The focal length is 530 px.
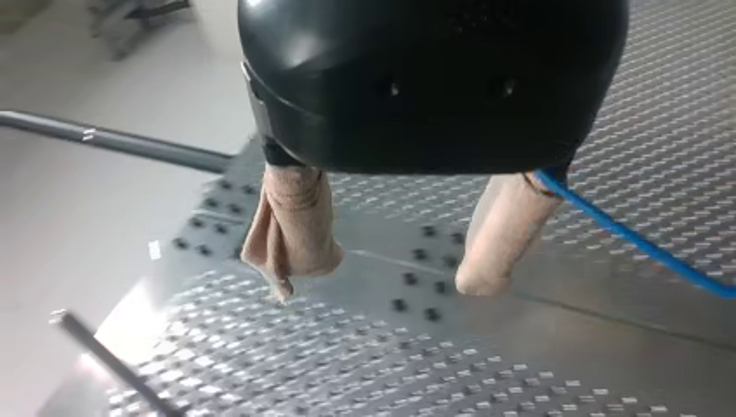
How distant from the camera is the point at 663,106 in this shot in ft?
1.99

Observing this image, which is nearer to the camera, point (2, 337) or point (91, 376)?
point (91, 376)

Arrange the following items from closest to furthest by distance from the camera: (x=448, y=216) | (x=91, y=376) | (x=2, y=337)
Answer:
(x=91, y=376) → (x=448, y=216) → (x=2, y=337)

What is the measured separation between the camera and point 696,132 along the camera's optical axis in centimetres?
57.2

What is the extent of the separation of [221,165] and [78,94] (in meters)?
1.73

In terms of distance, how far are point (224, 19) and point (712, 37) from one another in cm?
174.0

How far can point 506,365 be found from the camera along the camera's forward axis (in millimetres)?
422

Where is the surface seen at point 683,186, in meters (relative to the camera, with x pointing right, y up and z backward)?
(0.306, 0.038, -0.524)

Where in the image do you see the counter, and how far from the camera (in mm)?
(523, 365), 421 mm

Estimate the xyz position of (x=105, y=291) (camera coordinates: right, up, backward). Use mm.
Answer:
(-707, -174, -1392)

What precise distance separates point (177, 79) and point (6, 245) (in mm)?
851

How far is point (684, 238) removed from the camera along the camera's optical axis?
48.3cm

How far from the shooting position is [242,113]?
1852 mm

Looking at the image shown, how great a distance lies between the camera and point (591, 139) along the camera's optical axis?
58.3cm

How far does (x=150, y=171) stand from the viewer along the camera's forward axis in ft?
5.63

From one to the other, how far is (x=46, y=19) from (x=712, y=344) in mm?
2982

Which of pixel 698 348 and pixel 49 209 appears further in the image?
pixel 49 209

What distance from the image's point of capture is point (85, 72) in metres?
2.16
